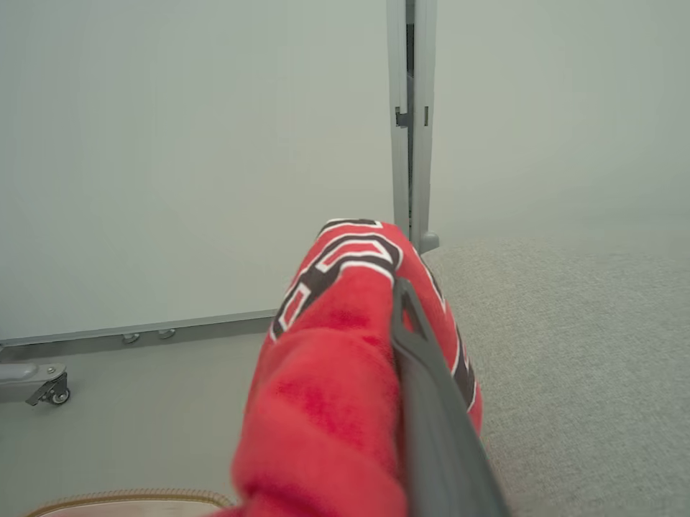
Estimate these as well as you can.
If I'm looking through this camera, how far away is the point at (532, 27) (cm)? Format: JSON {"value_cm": 56.7}
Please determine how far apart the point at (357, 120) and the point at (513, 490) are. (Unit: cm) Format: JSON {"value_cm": 58.7}
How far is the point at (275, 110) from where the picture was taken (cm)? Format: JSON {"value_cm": 62.1}
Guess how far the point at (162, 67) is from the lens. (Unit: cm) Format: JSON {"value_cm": 58.2}
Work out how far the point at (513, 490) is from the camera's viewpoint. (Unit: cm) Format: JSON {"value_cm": 20.8}
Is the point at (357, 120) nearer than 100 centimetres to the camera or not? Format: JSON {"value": true}
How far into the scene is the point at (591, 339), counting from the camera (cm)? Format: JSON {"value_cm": 26.9}
